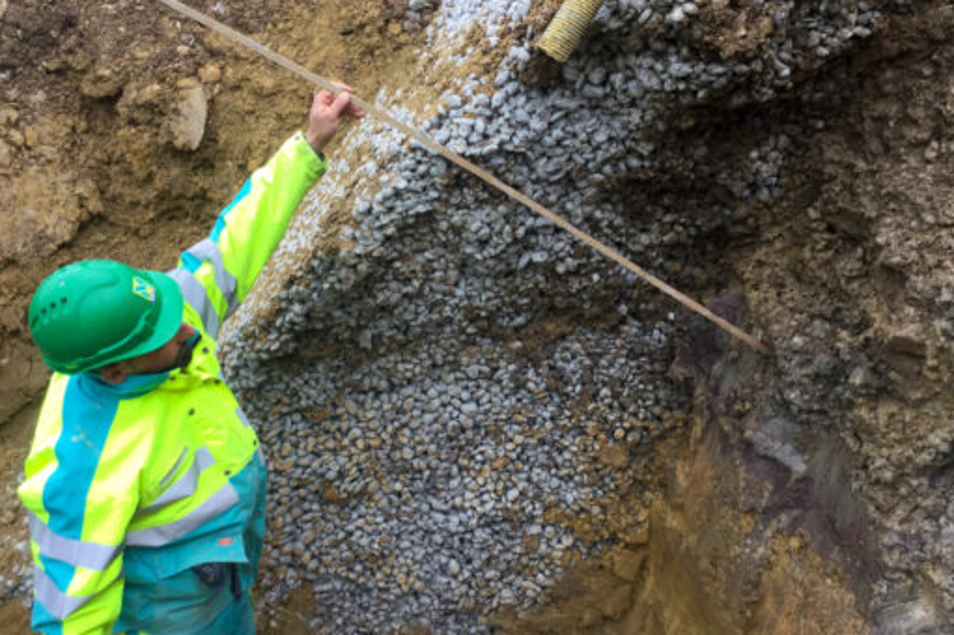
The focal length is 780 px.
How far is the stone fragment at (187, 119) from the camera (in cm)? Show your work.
Edges: (198, 81), (178, 150)
Actual size ≈ 35.9 cm
Size in the image = √((198 - 178)² + (150 - 81)²) = 72 px
Depth = focal length · actual size / size in the image = 780 · 35.9 / 72 = 388.9 cm
